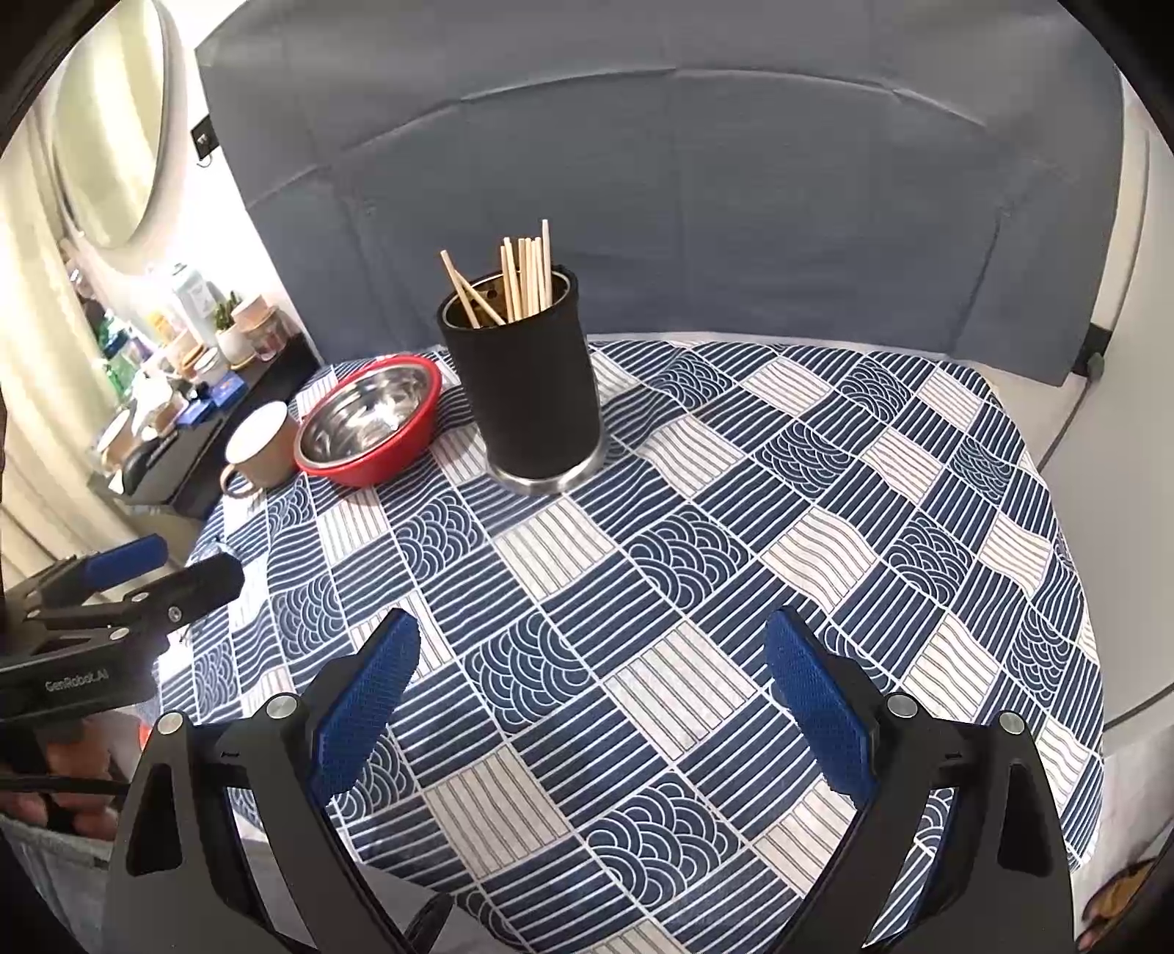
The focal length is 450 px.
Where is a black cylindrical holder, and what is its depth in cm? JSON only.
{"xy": [527, 376], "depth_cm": 31.1}
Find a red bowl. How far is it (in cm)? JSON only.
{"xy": [344, 442], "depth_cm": 46.1}
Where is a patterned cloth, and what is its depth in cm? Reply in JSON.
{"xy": [593, 763], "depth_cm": 24.8}
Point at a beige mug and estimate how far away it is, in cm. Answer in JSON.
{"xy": [258, 452], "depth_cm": 41.4}
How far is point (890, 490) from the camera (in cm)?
33.6
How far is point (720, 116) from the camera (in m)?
0.299
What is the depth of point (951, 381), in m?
0.398
